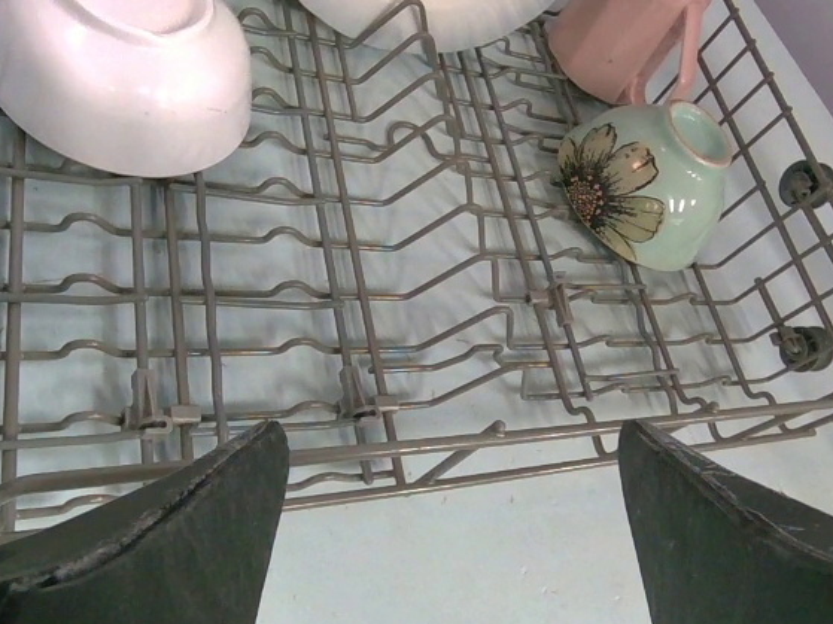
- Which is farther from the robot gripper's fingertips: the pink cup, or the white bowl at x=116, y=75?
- The pink cup.
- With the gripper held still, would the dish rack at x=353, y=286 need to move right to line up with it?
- Yes.
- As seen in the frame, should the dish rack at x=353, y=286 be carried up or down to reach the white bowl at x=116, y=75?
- Up.
